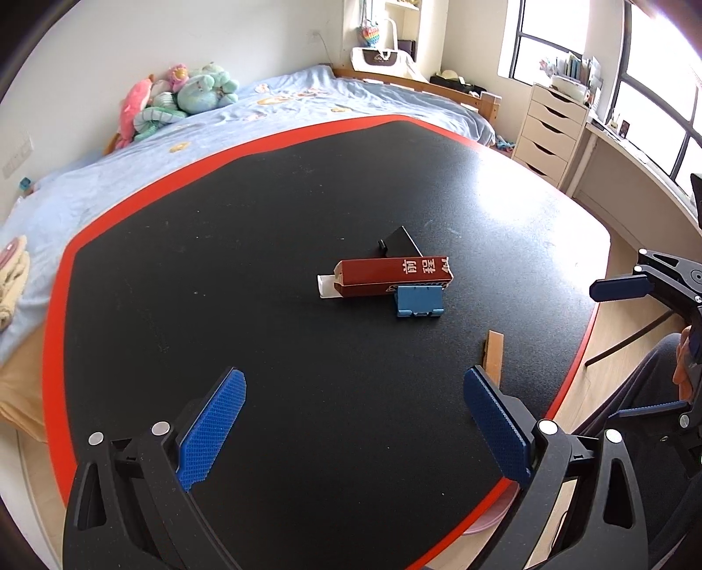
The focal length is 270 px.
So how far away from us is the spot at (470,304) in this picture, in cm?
18.8 cm.
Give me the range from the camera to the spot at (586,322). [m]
0.179 m.
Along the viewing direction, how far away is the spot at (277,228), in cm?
23.3 cm.
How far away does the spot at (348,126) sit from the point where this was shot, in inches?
16.8 in.
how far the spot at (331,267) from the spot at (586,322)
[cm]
23.6 cm.
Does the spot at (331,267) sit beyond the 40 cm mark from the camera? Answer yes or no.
No.
